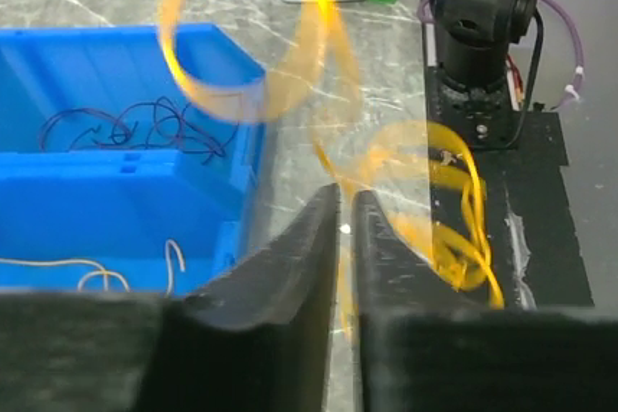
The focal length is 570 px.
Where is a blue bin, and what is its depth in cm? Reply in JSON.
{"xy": [100, 195], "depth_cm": 39.5}
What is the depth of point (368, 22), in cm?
66.0
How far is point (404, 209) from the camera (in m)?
0.488
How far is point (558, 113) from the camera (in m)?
0.551
